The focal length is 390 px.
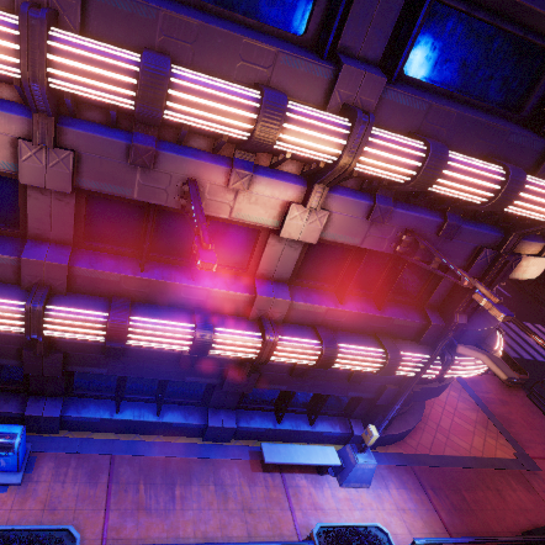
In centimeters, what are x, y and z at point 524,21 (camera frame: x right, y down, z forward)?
(443, -440, 820)

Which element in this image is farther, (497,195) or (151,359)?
(151,359)

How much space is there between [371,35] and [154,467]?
36.0 feet

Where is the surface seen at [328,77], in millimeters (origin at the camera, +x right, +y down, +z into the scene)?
(902, -3300, 7382)

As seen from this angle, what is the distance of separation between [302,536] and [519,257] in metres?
8.97

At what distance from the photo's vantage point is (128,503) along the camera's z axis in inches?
355

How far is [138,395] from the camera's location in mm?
10943

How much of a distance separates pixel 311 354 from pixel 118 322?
4.56 metres

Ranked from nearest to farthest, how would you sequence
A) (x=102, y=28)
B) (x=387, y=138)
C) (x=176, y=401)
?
(x=102, y=28) < (x=387, y=138) < (x=176, y=401)

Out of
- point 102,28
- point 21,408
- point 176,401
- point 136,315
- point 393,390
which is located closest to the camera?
point 102,28

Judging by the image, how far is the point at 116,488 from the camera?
9.22 m

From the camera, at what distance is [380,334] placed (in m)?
10.8

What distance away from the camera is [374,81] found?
7486 millimetres

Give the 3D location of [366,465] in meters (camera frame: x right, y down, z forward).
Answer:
(2.81, 5.87, 11.70)

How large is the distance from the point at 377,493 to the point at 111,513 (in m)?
8.02

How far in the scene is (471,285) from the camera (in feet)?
24.9

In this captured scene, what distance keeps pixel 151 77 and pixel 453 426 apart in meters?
16.6

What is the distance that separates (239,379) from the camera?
10.4 meters

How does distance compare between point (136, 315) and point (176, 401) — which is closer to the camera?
point (136, 315)

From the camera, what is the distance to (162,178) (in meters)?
7.46

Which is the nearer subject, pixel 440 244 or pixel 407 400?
pixel 440 244

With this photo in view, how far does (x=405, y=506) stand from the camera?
39.4 ft

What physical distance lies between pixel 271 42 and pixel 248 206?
274 centimetres
